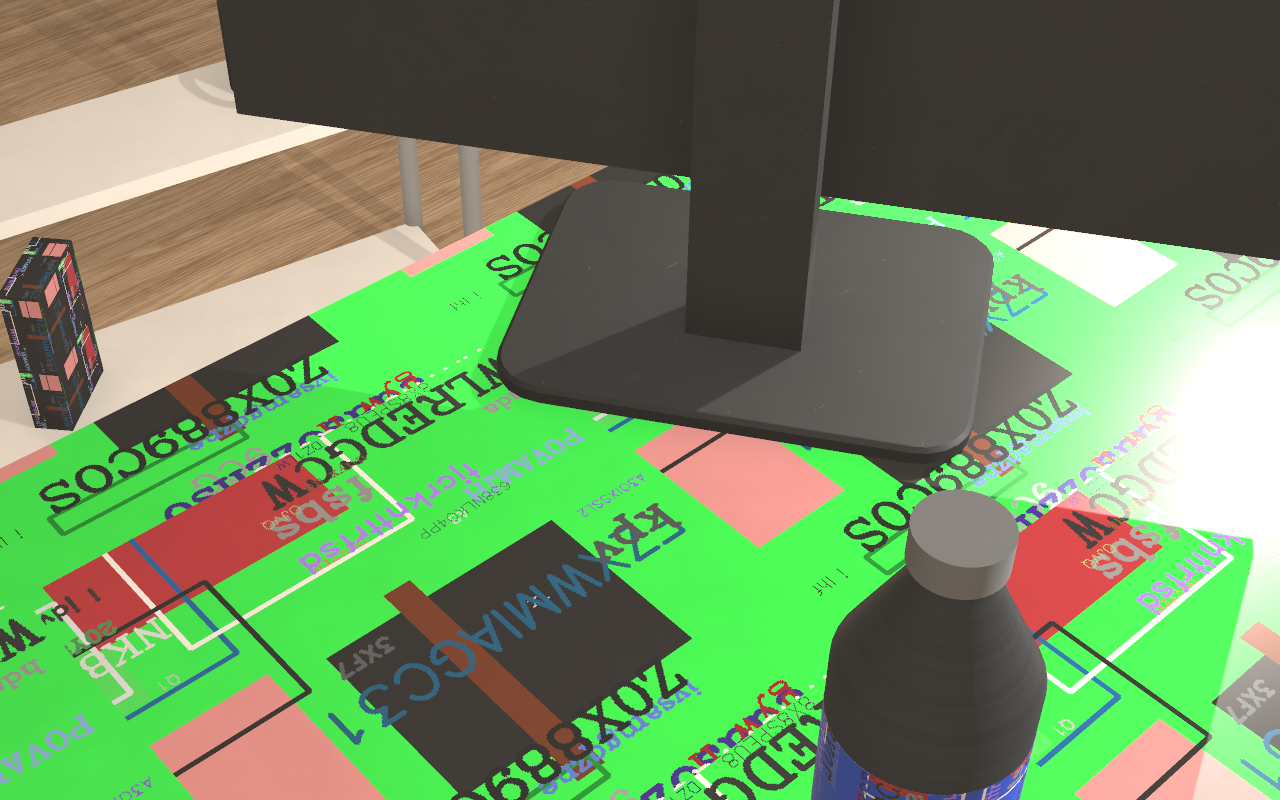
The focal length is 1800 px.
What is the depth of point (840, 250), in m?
0.896
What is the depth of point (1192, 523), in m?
0.772
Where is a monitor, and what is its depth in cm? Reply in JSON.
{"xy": [763, 159], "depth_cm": 77.3}
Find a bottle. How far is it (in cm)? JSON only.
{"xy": [935, 669], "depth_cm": 50.7}
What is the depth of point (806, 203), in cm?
78.3
